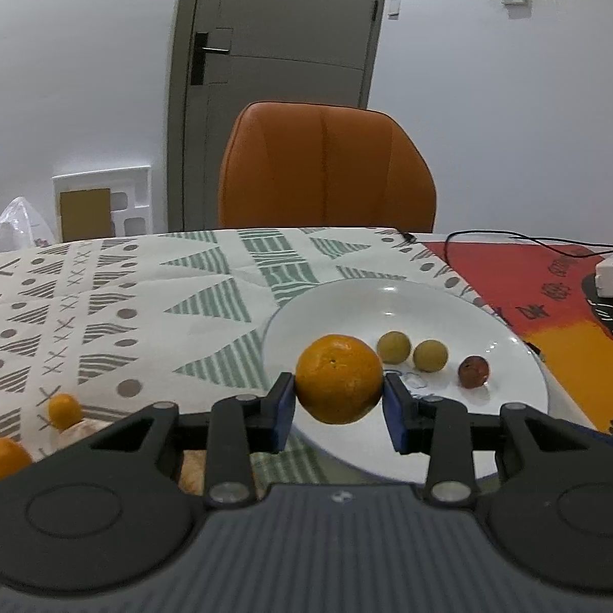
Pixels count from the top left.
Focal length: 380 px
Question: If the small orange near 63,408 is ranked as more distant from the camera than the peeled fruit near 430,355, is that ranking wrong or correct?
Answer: wrong

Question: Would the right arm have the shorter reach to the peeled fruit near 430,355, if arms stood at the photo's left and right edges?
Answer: yes

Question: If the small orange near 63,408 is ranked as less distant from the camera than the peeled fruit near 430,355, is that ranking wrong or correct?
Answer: correct

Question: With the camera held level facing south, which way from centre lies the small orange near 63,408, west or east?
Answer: east

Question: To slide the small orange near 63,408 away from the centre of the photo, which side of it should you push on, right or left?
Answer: right

